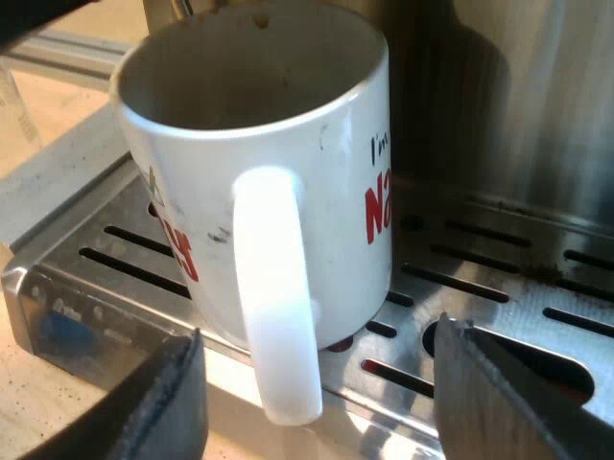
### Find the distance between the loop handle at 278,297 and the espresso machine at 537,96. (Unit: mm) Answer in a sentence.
The segment joining the loop handle at 278,297 and the espresso machine at 537,96 has a length of 140 mm.

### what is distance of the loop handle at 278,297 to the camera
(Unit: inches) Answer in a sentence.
The loop handle at 278,297 is at a depth of 5.5 in.

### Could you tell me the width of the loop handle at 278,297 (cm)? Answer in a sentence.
The real width of the loop handle at 278,297 is roughly 1.7 cm.

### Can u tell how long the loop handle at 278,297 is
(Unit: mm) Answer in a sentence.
The real-world length of the loop handle at 278,297 comes to approximately 68 mm.

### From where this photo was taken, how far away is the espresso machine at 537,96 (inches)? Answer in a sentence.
The espresso machine at 537,96 lies at roughly 8.7 in from the camera.

